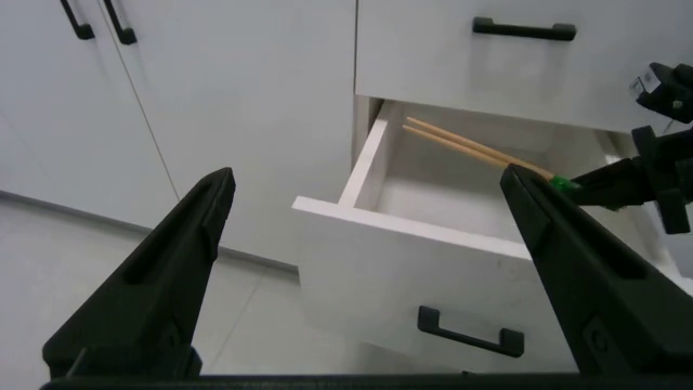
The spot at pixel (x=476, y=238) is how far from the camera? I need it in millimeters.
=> 308 mm
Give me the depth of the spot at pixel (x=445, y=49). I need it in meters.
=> 0.43 m
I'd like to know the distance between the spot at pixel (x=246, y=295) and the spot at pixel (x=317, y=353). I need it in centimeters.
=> 22 cm
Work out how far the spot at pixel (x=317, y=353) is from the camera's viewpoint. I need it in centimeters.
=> 74 cm
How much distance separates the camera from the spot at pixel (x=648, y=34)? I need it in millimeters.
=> 367 mm
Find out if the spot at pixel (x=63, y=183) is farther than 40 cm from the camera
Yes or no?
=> Yes
